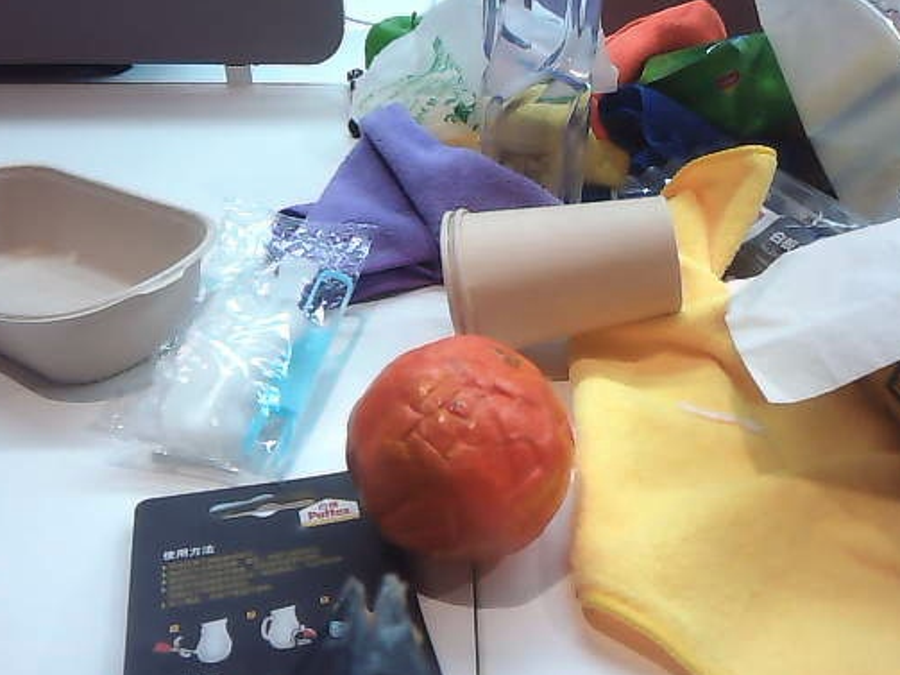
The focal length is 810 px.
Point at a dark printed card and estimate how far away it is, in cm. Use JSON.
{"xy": [242, 570], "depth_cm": 27.3}
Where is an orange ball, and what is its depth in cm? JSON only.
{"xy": [460, 439], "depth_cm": 24.6}
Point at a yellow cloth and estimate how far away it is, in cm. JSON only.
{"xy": [773, 539], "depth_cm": 28.4}
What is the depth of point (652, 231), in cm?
35.0
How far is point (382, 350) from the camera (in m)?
0.39
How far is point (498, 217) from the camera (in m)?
0.37
